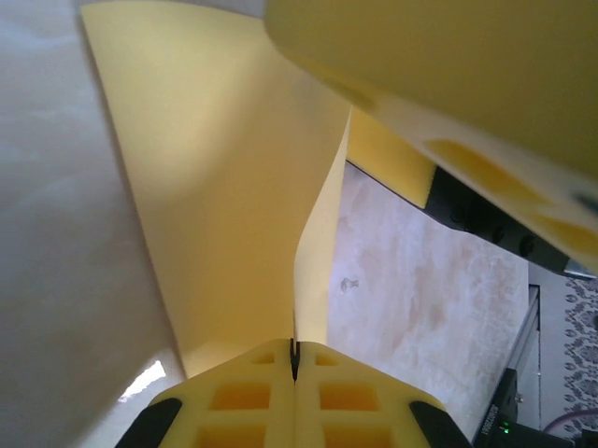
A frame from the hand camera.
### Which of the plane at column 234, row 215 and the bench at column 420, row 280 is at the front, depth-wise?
The plane is nearer the lens.

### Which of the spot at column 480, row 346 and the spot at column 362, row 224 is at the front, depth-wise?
The spot at column 362, row 224 is nearer the lens.

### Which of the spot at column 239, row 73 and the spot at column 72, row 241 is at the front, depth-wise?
The spot at column 72, row 241 is nearer the lens.

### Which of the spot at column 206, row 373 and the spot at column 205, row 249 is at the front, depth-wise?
The spot at column 206, row 373 is nearer the lens.

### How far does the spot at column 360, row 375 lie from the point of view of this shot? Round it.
Close to 3 inches.

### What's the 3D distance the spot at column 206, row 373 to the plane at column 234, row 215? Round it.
I'd say 2 inches.

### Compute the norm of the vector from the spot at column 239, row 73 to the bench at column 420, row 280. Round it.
The distance is about 7 inches.

